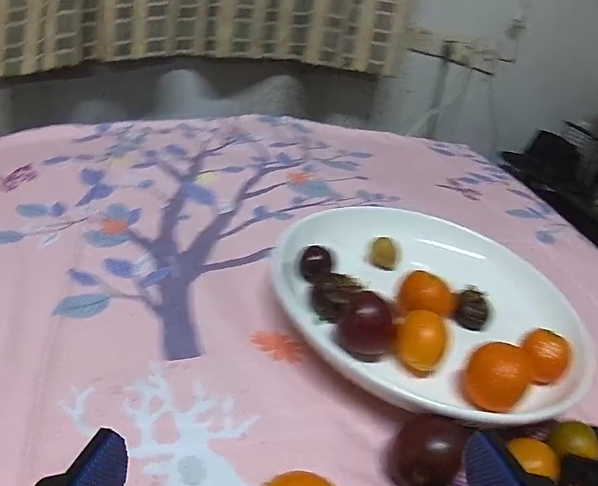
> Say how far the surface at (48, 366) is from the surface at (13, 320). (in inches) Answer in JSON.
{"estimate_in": 2.2}
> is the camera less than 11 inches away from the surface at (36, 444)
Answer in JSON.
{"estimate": true}
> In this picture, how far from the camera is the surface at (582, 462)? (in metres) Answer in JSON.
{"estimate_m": 0.164}
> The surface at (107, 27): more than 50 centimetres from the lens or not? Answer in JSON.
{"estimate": true}
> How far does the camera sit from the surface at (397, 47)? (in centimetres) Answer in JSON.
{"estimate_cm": 98.2}
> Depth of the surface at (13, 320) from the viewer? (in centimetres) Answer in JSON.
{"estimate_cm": 23.6}
